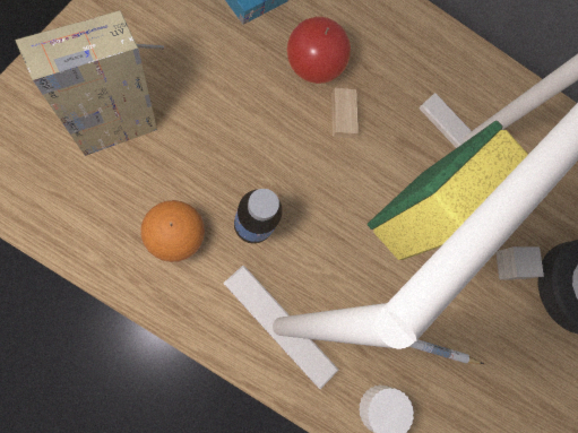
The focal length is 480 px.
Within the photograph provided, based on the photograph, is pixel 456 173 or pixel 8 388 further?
pixel 8 388

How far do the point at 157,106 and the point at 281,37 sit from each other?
18.6 cm

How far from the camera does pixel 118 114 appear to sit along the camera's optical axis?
0.499 meters

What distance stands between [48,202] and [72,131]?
9.7cm

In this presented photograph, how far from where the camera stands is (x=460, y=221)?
0.821ft

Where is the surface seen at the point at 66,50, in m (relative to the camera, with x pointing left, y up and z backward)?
(0.180, 0.135, -0.395)

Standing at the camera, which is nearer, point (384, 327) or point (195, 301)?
point (384, 327)

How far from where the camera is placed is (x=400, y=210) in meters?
0.289

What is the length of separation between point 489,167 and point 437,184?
1.32 inches

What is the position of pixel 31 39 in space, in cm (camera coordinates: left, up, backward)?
(20.7, 14.3, -39.2)

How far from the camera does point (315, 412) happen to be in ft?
1.760

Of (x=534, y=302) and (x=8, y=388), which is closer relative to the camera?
(x=534, y=302)

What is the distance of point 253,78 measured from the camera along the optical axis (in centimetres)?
61.4

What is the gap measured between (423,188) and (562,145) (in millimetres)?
72

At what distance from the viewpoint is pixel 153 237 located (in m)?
0.494

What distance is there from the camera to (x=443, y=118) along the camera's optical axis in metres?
0.635

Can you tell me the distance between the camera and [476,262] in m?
0.219
